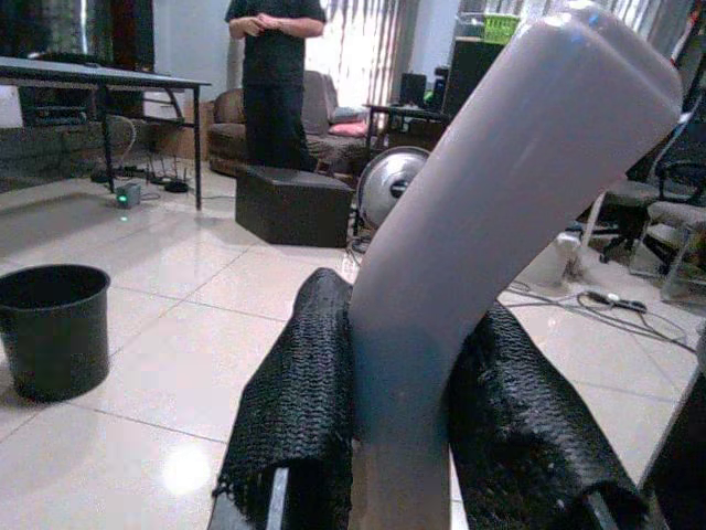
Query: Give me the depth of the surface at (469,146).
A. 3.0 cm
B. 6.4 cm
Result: B.
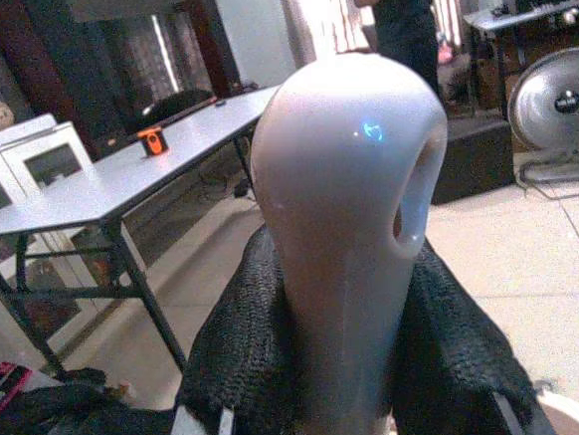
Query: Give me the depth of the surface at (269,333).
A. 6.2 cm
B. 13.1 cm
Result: A.
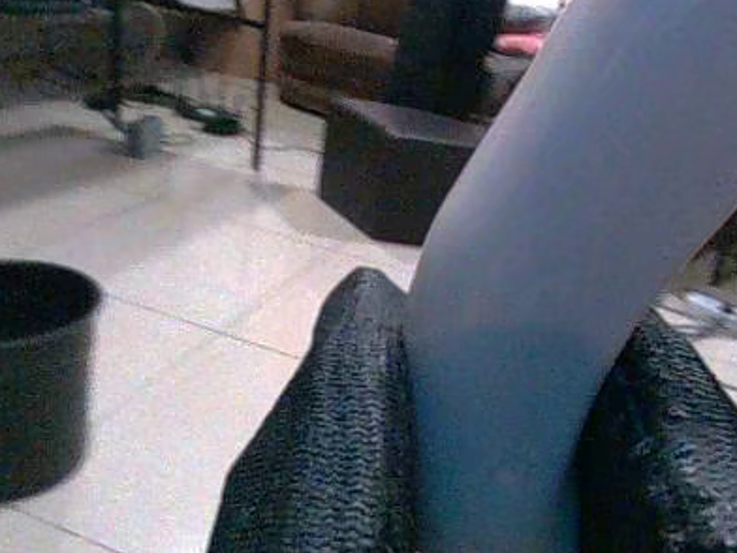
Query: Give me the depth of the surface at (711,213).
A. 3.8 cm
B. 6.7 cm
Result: B.
